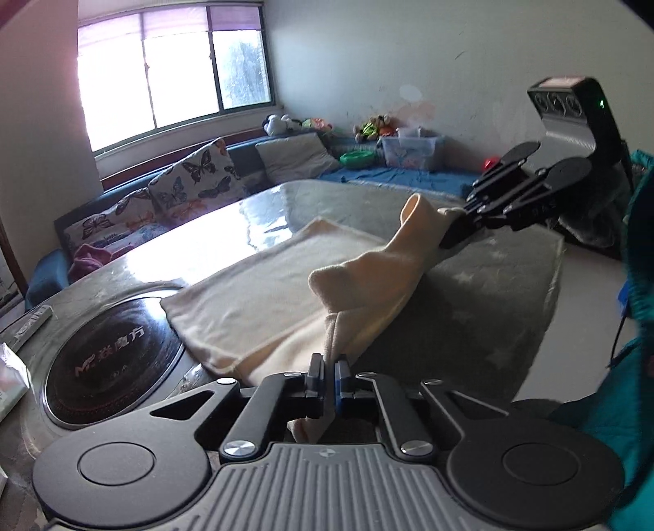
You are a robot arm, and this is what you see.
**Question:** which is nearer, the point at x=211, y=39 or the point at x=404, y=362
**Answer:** point at x=404, y=362

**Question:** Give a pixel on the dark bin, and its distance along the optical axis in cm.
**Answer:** dark bin not found

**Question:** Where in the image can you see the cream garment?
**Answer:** x=262, y=294

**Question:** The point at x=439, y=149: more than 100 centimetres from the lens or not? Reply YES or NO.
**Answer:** YES

